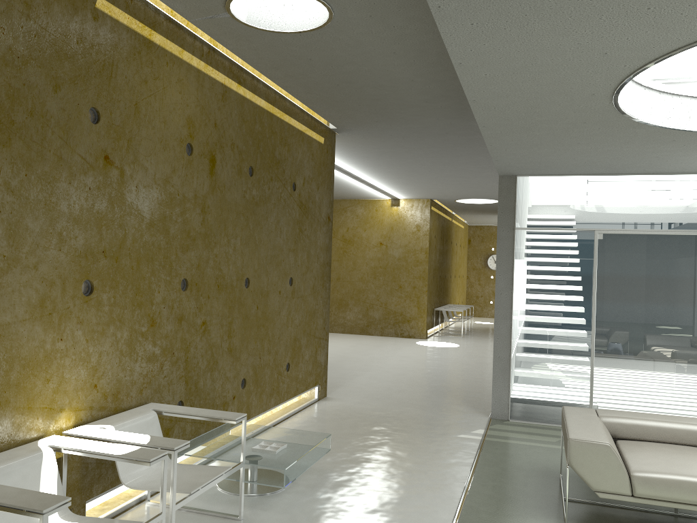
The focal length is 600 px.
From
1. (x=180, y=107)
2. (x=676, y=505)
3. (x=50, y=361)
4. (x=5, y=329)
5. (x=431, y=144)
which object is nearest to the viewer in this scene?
(x=5, y=329)

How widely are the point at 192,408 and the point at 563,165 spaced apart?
166 inches

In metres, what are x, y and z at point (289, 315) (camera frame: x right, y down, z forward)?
(-0.62, 0.57, 6.34)

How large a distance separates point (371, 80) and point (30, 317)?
3.51 m

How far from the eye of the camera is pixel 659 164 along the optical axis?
18.8ft

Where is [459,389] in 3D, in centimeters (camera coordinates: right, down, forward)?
(151, 176, 826)

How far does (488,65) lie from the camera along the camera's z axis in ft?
10.4

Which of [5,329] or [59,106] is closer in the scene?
[5,329]

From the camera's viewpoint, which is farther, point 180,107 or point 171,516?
point 180,107

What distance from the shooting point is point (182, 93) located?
4.34 m

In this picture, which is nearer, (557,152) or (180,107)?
(180,107)

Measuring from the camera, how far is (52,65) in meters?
3.20

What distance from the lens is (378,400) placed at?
7.44m

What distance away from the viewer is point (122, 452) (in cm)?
299

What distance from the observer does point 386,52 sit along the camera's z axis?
4.70 meters

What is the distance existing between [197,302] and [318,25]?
2212mm

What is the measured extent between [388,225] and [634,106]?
10437 mm

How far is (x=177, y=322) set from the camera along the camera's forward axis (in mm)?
4372

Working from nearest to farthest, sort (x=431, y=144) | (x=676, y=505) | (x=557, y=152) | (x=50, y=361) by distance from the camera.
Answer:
(x=50, y=361) → (x=676, y=505) → (x=557, y=152) → (x=431, y=144)

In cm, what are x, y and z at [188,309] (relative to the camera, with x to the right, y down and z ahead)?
(-120, 36, 450)

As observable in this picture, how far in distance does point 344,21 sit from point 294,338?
3.45m

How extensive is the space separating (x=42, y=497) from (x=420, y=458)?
3.43 m

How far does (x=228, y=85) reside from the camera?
497 cm
